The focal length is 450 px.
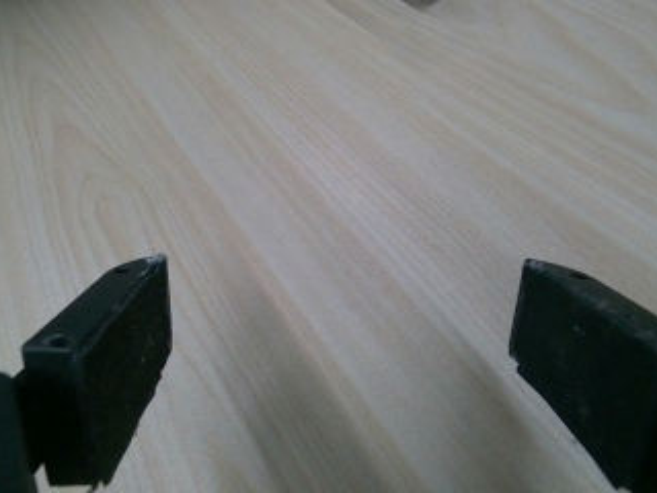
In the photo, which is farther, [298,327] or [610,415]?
[298,327]

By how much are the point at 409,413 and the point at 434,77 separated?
12.3 cm

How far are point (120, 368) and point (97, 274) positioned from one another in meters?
0.089

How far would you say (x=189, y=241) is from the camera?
0.149m

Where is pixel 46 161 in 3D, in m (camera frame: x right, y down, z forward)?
(-0.116, -0.035, 0.175)

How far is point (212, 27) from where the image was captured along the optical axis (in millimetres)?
204

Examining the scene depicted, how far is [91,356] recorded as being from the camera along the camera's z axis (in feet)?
0.202

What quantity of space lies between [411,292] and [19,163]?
0.545 feet

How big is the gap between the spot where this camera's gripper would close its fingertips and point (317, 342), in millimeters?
27

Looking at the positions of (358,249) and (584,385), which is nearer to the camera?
(584,385)

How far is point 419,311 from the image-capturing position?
130 millimetres

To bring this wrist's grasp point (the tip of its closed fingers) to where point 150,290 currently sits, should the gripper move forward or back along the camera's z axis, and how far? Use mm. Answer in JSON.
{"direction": "back", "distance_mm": 30}

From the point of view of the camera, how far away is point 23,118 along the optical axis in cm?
18.9

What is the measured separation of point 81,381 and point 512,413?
101 mm

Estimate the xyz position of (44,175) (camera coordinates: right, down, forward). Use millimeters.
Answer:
(-115, -29, 171)

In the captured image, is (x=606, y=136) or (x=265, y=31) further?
(x=265, y=31)

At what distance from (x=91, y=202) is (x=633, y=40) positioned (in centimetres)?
21.0

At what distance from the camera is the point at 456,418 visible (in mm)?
116

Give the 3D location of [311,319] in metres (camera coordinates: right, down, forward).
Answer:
(-0.005, 0.022, 0.132)

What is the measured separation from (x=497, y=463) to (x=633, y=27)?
6.50 inches

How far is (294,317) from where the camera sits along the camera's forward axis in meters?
0.133

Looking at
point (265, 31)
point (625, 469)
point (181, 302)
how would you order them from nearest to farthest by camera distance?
point (625, 469)
point (181, 302)
point (265, 31)

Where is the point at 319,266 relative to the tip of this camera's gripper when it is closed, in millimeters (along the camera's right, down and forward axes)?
(-4, 0, 27)

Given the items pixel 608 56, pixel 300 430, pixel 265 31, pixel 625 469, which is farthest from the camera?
pixel 265 31

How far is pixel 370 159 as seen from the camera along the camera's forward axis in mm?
158

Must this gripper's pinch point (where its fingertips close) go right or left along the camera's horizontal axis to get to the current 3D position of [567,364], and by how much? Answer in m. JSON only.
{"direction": "right", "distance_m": 0.040}

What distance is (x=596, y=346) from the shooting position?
73 mm
